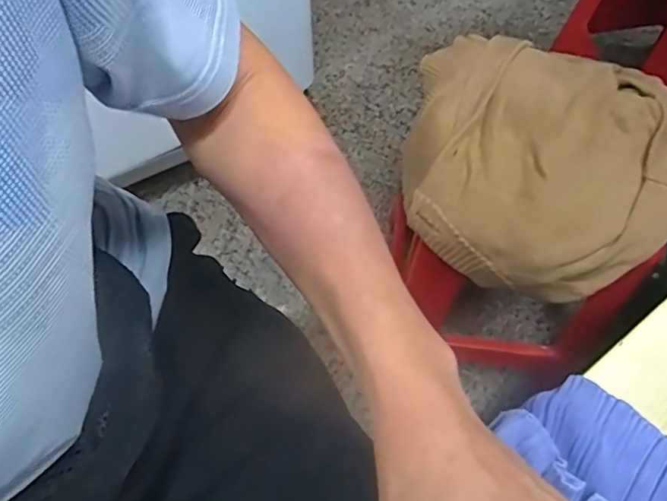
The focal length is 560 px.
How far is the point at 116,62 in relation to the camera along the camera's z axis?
252mm

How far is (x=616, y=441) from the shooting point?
11.82 inches

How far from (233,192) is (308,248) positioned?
65 millimetres

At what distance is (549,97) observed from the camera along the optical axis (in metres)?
0.68

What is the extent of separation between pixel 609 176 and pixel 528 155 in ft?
0.31

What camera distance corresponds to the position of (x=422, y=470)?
250mm

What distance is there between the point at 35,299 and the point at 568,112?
1.989 feet

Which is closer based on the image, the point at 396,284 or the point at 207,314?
the point at 396,284

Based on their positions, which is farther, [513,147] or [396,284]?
[513,147]

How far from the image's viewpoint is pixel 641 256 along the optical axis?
61.9 centimetres

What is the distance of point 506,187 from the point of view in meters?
0.63

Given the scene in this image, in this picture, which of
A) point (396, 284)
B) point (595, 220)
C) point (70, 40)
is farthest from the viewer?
point (595, 220)

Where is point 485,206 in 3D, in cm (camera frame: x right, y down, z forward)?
(17.2, -5.0, 63.4)

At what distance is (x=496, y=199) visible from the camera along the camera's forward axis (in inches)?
24.73

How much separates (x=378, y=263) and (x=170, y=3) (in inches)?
6.45

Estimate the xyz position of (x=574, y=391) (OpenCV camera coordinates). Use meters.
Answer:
(0.136, 0.079, 0.314)

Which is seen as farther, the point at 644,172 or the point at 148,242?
the point at 644,172

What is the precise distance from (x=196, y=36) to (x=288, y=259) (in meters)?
0.13

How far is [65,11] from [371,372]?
0.20m

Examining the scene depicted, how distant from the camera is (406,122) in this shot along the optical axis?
130.7cm

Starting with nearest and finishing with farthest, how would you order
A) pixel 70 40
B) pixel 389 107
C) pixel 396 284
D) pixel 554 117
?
1. pixel 70 40
2. pixel 396 284
3. pixel 554 117
4. pixel 389 107

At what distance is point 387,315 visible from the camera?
0.29 meters

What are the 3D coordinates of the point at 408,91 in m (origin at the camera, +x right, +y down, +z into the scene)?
(0.177, -0.375, 1.325)
